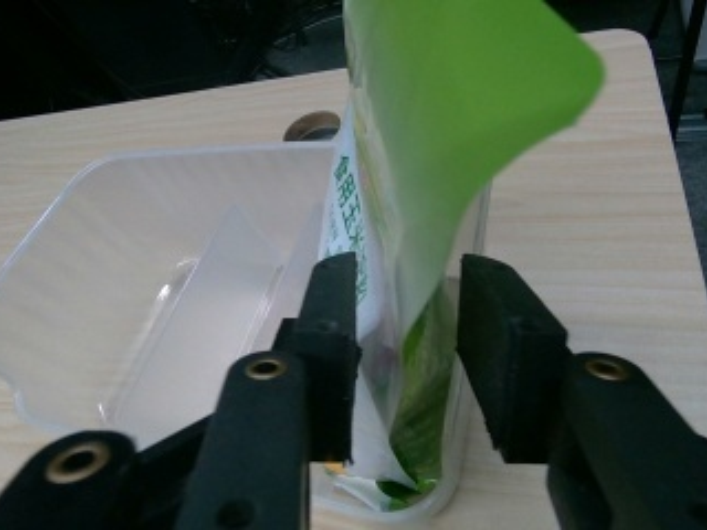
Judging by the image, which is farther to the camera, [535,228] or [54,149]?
[54,149]

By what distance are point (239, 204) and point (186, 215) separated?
0.05 metres

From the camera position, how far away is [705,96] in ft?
3.61

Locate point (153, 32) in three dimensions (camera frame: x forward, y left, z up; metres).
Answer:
(1.515, 0.626, 0.732)

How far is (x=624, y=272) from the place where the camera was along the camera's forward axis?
24.3 centimetres

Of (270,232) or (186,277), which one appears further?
(186,277)

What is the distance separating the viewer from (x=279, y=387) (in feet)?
0.22

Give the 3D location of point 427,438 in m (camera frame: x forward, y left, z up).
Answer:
(0.132, -0.021, -0.048)

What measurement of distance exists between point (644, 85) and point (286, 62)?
5.469ft

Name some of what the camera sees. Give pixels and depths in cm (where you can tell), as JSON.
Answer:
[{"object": "container", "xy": [89, 255], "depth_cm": 28.5}, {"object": "pouch", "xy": [454, 100]}]

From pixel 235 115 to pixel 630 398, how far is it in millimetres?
441

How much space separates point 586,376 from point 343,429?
0.123 ft

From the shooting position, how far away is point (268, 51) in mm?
1868

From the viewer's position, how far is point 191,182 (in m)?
0.28

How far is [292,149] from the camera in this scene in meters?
0.23

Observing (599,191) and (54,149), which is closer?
(599,191)

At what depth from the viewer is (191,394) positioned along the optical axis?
24.3 cm

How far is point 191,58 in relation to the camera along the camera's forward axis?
1614 mm
